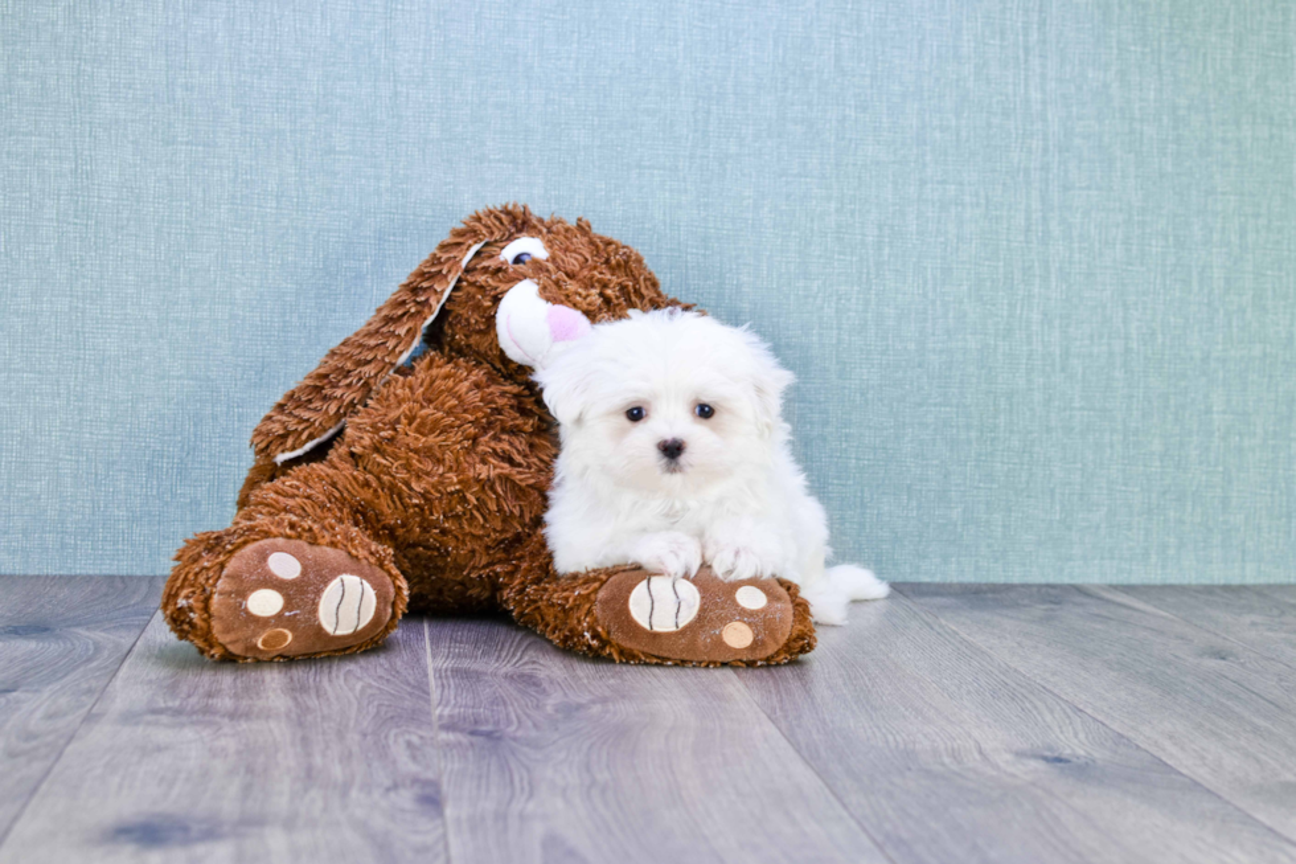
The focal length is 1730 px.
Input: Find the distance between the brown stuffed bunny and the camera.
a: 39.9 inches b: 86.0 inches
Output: a
